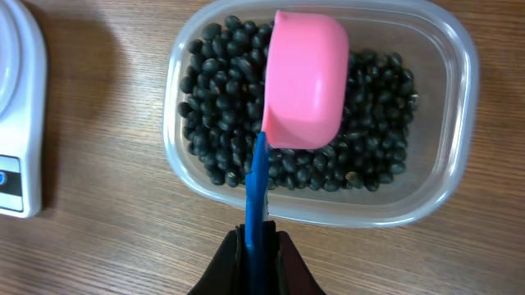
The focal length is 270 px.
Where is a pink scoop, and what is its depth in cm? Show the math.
Position in the image: (307, 65)
Edges: (266, 78), (344, 85)
Size in the image = √((344 − 266)² + (85 − 78)²) = 78 px
Physical size ≈ 3.7 cm
Distance from the camera = focal length × physical size / size in the image = 270 × 3.7 / 78 = 12.8 cm
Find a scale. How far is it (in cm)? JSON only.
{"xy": [22, 47], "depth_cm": 23.9}
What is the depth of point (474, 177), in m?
0.187
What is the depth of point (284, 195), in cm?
15.6
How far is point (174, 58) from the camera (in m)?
0.154
